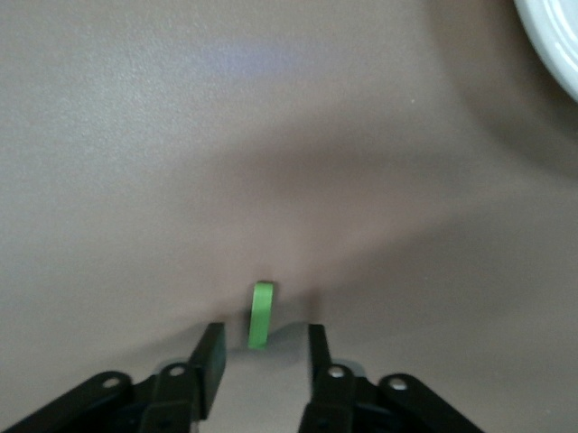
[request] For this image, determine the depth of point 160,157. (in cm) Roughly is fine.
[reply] Roughly 14 cm
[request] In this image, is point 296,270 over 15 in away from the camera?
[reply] Nope
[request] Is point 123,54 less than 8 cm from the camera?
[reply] Nope
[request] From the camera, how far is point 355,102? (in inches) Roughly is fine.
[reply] Roughly 6 in
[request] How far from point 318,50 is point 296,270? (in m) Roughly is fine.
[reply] Roughly 0.09 m
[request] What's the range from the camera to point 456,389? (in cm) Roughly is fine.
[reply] Roughly 18 cm
